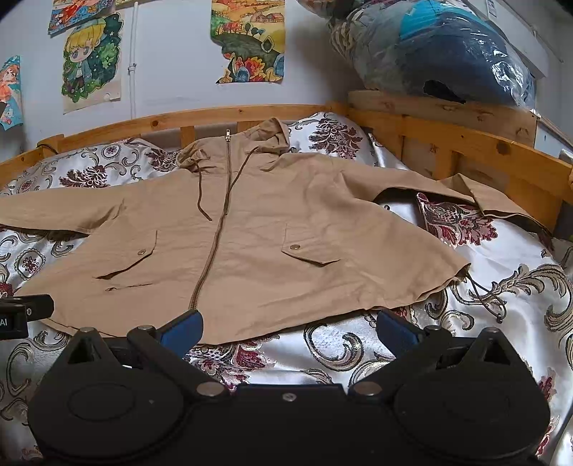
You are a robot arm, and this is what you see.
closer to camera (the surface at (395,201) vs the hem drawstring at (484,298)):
hem drawstring at (484,298)
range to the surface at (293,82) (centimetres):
84.0
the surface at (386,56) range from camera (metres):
0.493
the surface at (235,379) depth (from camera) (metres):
0.214
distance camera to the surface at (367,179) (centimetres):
46.0
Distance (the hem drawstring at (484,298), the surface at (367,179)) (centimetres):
29.6
